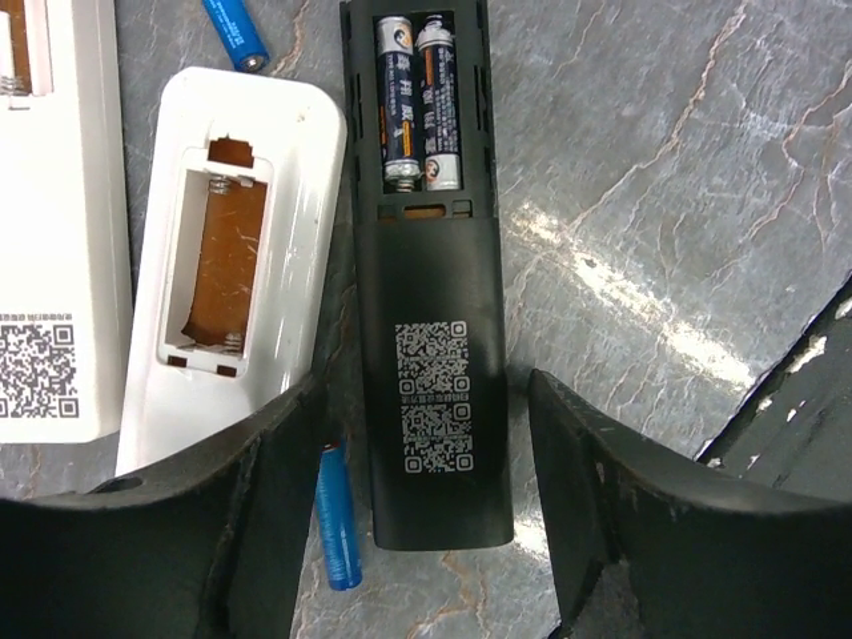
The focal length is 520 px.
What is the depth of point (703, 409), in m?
0.151
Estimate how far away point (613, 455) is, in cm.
8.8
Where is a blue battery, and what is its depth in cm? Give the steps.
Location: (336, 513)
Edges: (326, 446), (345, 589)
Apparent size = √((345 - 326)² + (589 - 446)²) = 144 px
Real size ≈ 4.2 cm
Depth = focal length × real size / apparent size = 520 × 4.2 / 144 = 15.2 cm
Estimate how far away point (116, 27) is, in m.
0.150
